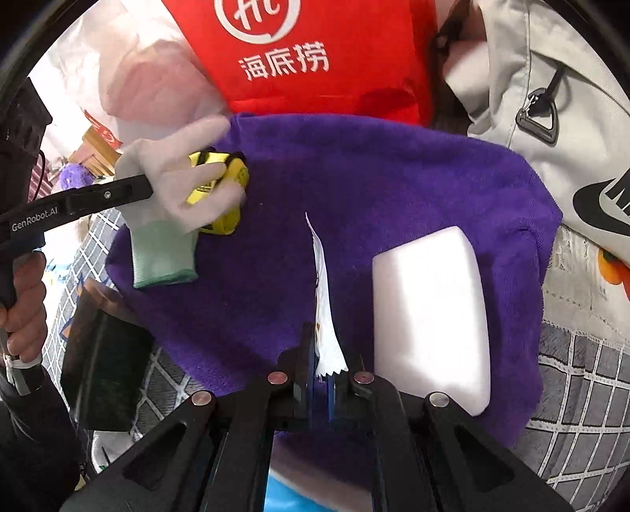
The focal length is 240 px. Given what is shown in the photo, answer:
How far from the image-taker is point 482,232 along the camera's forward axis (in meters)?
0.124

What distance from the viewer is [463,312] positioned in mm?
80

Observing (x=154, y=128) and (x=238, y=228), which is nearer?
(x=238, y=228)

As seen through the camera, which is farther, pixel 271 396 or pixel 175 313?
pixel 175 313

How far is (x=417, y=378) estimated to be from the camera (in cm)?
8.3

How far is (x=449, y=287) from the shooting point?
8.7 centimetres

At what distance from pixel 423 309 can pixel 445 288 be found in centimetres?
1.2

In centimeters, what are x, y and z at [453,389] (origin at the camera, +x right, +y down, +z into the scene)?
(4.9, 4.5, 7.2)

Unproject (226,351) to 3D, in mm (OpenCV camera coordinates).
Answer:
(-61, 54, 143)

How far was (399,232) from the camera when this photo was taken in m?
0.150

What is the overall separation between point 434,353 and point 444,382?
0.012 meters

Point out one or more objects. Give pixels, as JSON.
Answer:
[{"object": "mint green cuff", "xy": [169, 221]}]

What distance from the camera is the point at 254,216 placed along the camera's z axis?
7.41 inches

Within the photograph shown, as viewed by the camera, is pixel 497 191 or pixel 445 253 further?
pixel 497 191

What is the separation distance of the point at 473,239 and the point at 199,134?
19.1cm

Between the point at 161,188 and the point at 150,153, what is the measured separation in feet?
0.102

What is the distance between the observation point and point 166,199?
0.435ft

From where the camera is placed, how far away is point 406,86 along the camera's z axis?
0.131 m
